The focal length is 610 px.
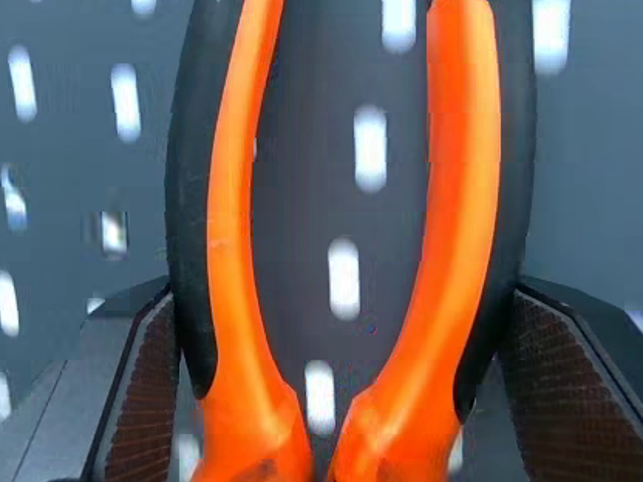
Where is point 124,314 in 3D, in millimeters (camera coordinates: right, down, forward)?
(-25, 9, 77)

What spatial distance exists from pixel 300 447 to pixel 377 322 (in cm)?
2.9

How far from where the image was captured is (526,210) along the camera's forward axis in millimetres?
86

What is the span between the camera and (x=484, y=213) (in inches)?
3.28

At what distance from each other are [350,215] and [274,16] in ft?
0.12

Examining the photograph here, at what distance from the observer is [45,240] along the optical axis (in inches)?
4.51

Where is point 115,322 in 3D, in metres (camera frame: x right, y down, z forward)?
(-0.026, 0.010, 0.075)

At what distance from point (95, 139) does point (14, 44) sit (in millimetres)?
24

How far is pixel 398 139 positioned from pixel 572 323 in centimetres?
4.2

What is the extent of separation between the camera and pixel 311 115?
0.346 ft

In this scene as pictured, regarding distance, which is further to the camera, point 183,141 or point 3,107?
point 3,107

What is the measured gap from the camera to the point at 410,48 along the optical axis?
10.3 centimetres

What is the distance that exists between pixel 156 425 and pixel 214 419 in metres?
0.01

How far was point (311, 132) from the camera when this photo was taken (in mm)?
106

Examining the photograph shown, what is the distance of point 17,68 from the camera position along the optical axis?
109 mm

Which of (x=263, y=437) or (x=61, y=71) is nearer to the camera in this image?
(x=263, y=437)

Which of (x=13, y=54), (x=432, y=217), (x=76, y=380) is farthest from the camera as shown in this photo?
(x=13, y=54)

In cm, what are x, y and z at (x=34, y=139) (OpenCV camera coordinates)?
(-5.4, -1.9, 11.1)

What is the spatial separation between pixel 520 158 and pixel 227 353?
0.05 m

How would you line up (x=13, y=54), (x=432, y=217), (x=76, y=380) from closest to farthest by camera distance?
(x=76, y=380) → (x=432, y=217) → (x=13, y=54)

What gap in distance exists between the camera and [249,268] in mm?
86

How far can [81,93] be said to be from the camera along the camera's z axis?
0.356 ft

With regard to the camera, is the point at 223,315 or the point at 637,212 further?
the point at 637,212
